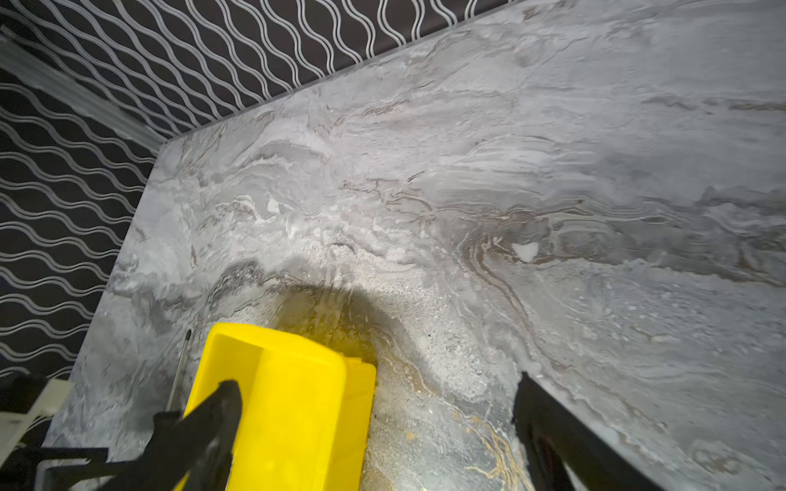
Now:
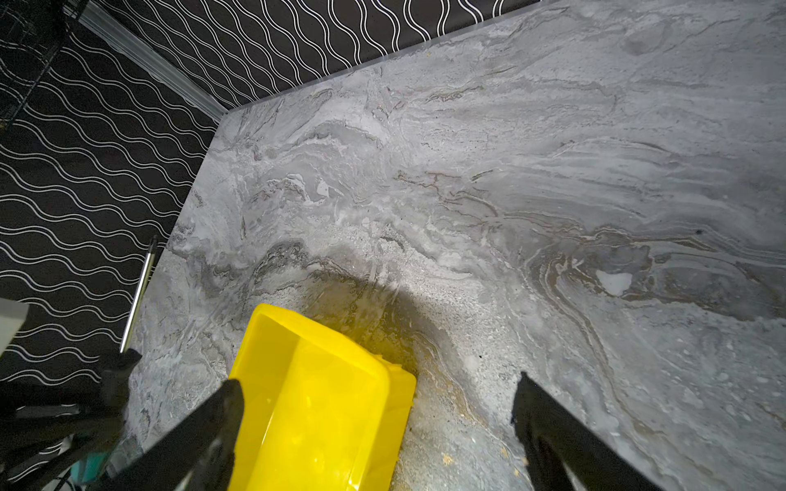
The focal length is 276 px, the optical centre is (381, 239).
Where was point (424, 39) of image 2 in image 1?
[356, 61]
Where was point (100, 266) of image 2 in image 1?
[25, 321]
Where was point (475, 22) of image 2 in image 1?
[399, 45]
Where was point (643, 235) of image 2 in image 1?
[542, 210]
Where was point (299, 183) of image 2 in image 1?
[249, 203]
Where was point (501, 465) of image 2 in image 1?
[455, 427]
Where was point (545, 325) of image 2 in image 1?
[478, 297]
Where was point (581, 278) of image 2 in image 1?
[501, 252]
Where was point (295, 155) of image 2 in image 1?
[242, 177]
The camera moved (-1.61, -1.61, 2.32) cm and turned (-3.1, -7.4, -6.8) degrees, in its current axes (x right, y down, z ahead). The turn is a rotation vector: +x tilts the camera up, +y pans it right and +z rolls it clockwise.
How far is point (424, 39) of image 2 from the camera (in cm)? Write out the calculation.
Match in image 1: (356, 61)
Lens distortion: small, but non-square pixels can throw off triangulation
Depth by eye ~ 45.6 cm
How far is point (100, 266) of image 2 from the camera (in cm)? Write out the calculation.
Match in image 1: (25, 321)
Lens distortion: small
Corrected for the turn = (25, 321) rotated by (3.1, 7.4, 6.8) degrees = (104, 261)
Parallax in y = 261 - 266 = -5 px, too small to triangulate
Depth by eye ~ 60.8 cm
